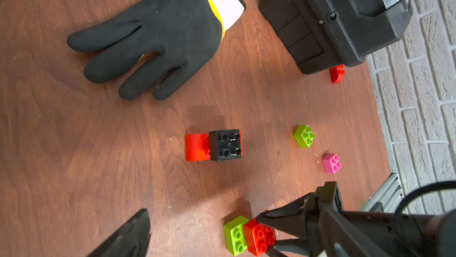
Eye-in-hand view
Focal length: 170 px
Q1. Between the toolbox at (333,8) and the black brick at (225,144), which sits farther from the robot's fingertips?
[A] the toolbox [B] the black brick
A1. A

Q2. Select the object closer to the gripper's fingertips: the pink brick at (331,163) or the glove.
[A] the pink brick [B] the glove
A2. B

